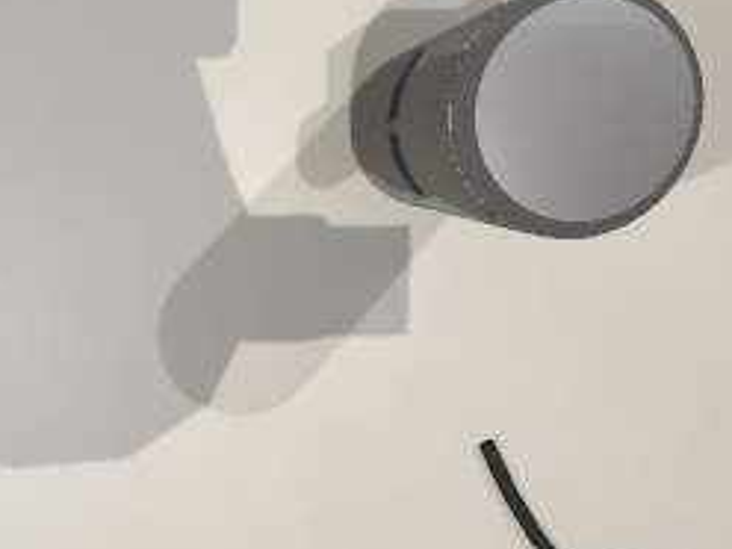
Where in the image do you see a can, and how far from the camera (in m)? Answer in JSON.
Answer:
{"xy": [538, 113], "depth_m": 0.199}

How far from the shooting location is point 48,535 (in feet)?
1.070

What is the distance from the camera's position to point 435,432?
347 mm

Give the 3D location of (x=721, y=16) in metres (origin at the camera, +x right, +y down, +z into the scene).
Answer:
(0.118, -0.087, 0.345)

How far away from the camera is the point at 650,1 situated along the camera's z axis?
8.00 inches

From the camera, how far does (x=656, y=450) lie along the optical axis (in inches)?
14.28

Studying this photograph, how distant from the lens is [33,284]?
0.314 m

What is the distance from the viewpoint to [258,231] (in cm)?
32.6

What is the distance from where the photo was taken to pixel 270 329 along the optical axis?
0.331 metres

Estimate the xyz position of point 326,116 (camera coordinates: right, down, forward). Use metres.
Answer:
(-0.014, -0.054, 0.325)

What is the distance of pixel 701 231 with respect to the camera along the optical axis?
35.4 cm
